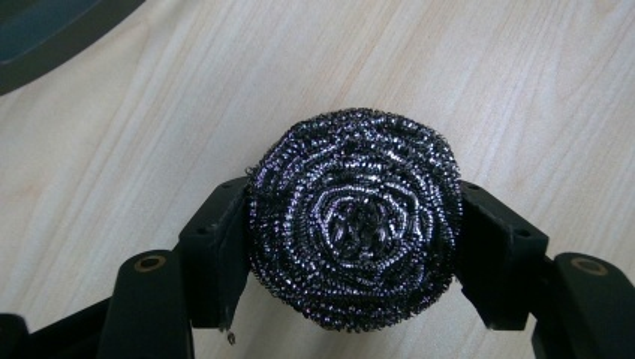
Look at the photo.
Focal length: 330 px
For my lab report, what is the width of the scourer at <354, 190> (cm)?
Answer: 5.5
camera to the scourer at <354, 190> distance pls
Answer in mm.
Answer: 81
